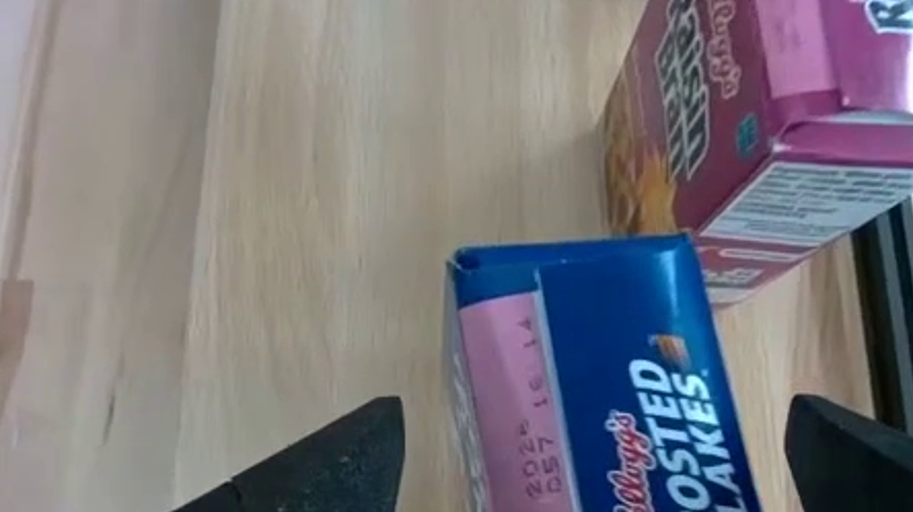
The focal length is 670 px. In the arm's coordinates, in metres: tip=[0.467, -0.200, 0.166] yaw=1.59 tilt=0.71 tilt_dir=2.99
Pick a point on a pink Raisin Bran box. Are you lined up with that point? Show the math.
Pink Raisin Bran box: at (780, 95)
Going straight down, the gripper lands at: (614, 432)
Gap right in the image ≈ 0.029 m
Gap up in the image ≈ 0.059 m
Image right, in the arm's axes = (cos(yaw), sin(yaw)) = (cos(1.59), sin(1.59)) = (-0.019, 1.000)
Image up, in the arm's axes = (-sin(yaw), cos(yaw)) = (-1.000, -0.019)
Move = gap right × image right + gap up × image up = 0.029 × (-0.019, 1.000) + 0.059 × (-1.000, -0.019) = (-0.060, 0.028) m
New position = tip + move = (0.467, -0.200) + (-0.060, 0.028) = (0.407, -0.172) m
Distance to move = √((-0.060)² + 0.028²) = 0.066 m
Lined up (within 0.02 m)? 0.066 ≥ 0.02, so no
